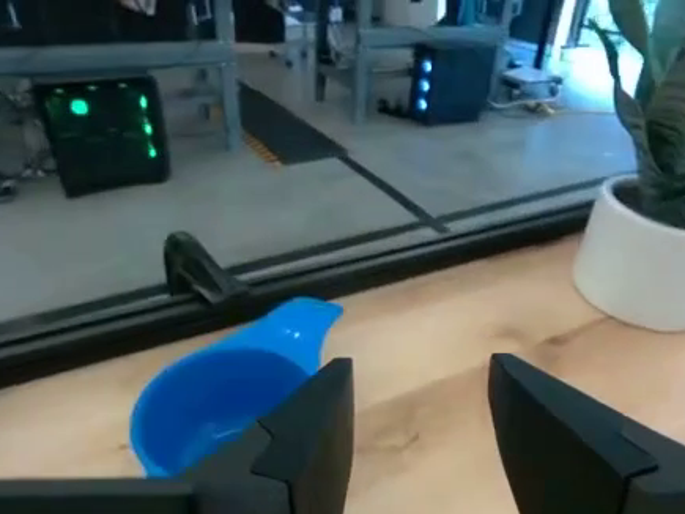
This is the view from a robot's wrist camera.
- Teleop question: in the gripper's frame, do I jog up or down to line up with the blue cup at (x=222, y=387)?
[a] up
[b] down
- b
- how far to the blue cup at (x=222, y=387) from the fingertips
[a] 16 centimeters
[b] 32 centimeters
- a
